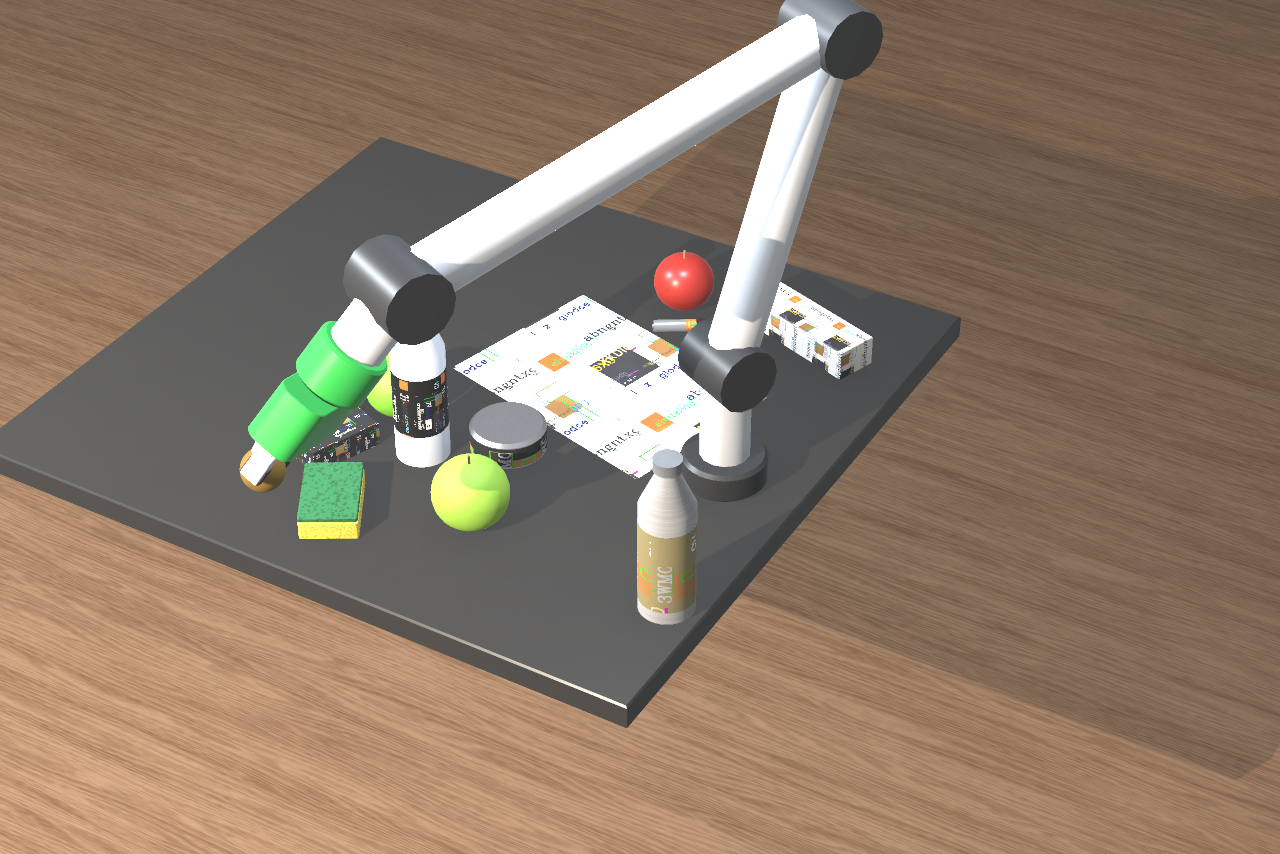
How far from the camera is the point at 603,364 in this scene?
9.671 ft

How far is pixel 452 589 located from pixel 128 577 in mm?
1200

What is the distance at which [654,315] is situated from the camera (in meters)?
3.028

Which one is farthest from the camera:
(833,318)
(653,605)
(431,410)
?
(833,318)

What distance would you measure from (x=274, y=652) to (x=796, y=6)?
4.725ft

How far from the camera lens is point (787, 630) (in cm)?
360.5

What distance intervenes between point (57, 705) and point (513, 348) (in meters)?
0.945

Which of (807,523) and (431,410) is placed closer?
(431,410)

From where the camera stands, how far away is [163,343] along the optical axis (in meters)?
2.982

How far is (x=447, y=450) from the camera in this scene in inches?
110.32

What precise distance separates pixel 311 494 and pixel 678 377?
1.529 feet

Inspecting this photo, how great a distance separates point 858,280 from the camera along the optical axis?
14.162 ft

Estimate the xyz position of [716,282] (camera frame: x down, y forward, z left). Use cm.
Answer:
(-17.4, 308.4, -9.2)

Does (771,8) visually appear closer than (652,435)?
No

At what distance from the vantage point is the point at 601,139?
239.1 centimetres

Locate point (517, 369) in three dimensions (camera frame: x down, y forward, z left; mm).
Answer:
(-66, 2940, 140)

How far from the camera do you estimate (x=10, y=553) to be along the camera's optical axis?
12.272 feet
